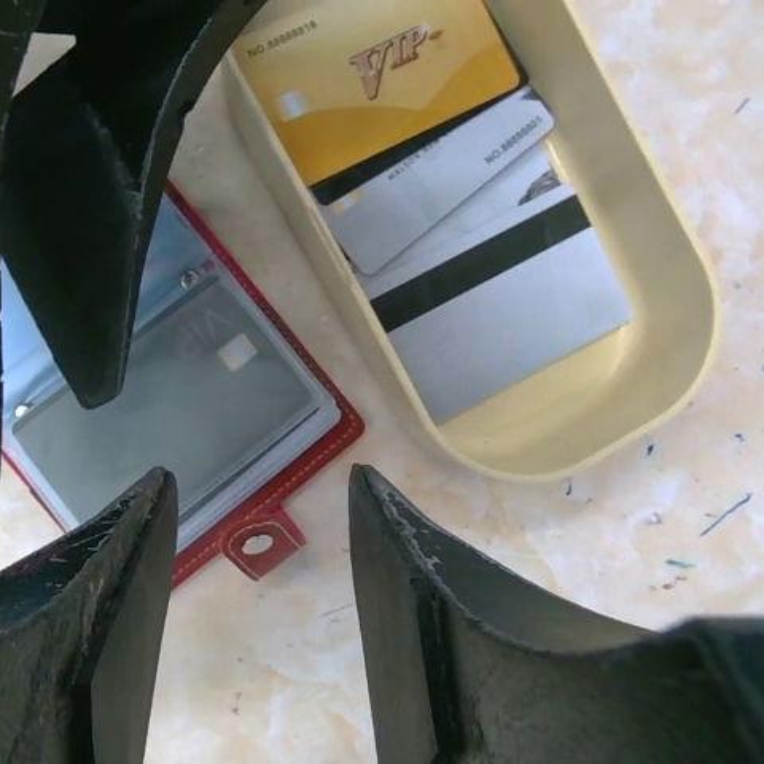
[INFO] fingers to the gold VIP card @ (366, 70) forward along the gripper's axis (cm): 14.7
[INFO] the gold VIP card @ (366, 70) left or right of hand: right
